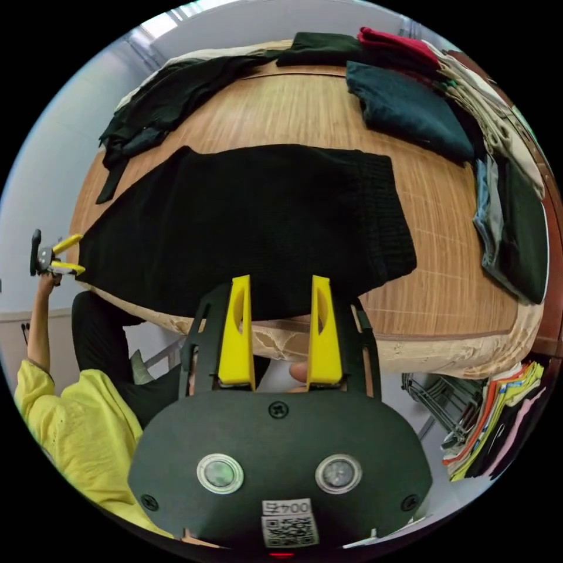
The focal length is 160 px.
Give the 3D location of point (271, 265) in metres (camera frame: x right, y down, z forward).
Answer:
(-0.018, -0.032, 0.252)

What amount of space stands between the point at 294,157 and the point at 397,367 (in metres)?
0.455

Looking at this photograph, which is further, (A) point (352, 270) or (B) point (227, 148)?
(B) point (227, 148)

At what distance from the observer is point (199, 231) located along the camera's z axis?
27.5 centimetres

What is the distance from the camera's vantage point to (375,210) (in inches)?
7.85

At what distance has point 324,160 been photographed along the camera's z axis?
22.2 cm

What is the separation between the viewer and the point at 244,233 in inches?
10.26

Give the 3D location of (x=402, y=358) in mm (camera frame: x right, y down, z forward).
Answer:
(235, 142, 253)

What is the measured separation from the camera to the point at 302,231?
0.797ft

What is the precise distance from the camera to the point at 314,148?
23.8 centimetres

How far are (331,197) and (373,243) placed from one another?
0.096m

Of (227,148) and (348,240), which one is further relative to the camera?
(227,148)

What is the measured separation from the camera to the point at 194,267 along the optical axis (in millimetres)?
274

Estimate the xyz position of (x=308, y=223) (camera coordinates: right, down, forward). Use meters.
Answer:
(0.040, -0.097, 0.241)

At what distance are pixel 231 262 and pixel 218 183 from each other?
170 millimetres

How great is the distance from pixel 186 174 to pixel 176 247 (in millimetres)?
181

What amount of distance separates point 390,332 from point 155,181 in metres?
0.642

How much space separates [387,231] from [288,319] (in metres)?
0.211

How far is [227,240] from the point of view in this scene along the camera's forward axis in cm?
26.5

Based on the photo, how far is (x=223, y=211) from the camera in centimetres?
26.9

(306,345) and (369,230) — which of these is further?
(306,345)
